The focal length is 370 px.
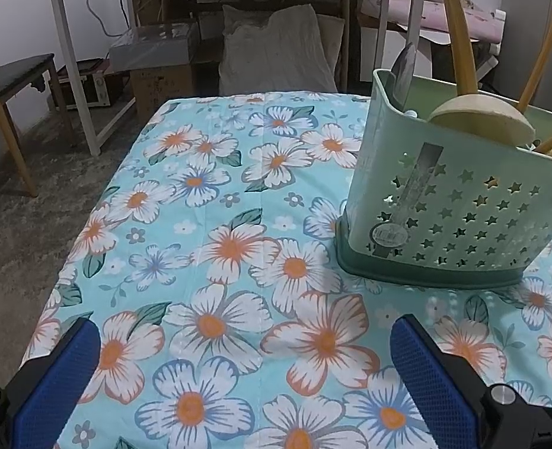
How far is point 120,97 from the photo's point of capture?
5.498ft

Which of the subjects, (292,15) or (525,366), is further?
(292,15)

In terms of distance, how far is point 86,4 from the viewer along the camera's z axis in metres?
1.555

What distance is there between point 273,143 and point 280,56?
45.44 inches

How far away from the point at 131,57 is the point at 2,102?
0.488 metres

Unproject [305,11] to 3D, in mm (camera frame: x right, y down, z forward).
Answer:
(140, -888, 1340)

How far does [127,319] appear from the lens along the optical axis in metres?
0.229

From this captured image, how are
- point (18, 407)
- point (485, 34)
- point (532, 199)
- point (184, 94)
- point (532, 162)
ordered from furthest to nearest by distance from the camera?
point (485, 34)
point (184, 94)
point (532, 199)
point (532, 162)
point (18, 407)

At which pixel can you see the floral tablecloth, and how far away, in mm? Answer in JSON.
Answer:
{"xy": [233, 295], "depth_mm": 245}

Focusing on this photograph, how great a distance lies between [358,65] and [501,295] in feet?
5.506

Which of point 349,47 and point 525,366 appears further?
point 349,47

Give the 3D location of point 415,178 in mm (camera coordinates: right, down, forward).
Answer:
(83, -27, 203)

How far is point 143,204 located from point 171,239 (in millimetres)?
57

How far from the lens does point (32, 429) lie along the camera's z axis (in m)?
0.057

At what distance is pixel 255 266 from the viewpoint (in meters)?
0.266

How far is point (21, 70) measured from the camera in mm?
990

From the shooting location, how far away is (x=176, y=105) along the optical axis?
1.628 ft

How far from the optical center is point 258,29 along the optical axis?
1.284m

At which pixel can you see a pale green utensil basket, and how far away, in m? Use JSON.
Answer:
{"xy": [458, 206], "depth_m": 0.213}
